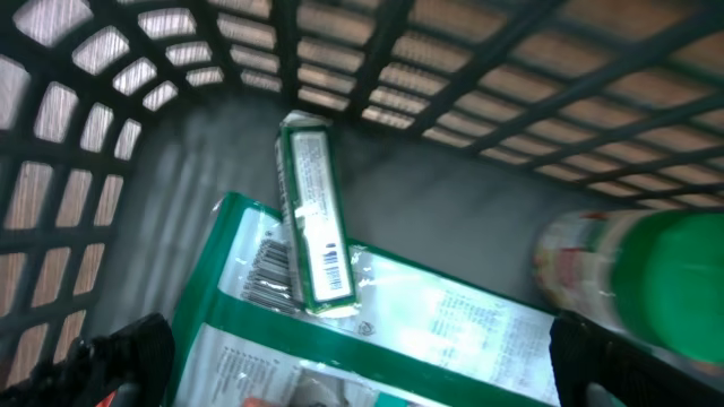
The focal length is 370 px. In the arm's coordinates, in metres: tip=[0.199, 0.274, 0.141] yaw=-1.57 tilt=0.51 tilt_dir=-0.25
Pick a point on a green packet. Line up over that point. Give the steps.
Green packet: pixel (322, 283)
Spot straight below the gripper: (337, 280)
Gap right in the image ≈ -0.007 m
Gap up in the image ≈ -0.001 m
Image right, in the arm's axes = (cos(yaw), sin(yaw)) = (cos(-1.57), sin(-1.57)) = (0.001, -1.000)
Image up, in the arm's axes = (-sin(yaw), cos(yaw)) = (1.000, 0.001)
Move = gap right × image right + gap up × image up = -0.007 × (0.001, -1.000) + (-0.001) × (1.000, 0.001) = (-0.001, 0.007) m
Target = tip + move = (0.199, 0.274) + (-0.001, 0.007) = (0.198, 0.281) m
Length of the move = √((-0.001)² + 0.007²) = 0.007 m
Lined up already (within 0.02 m)? 0.007 < 0.02, so yes
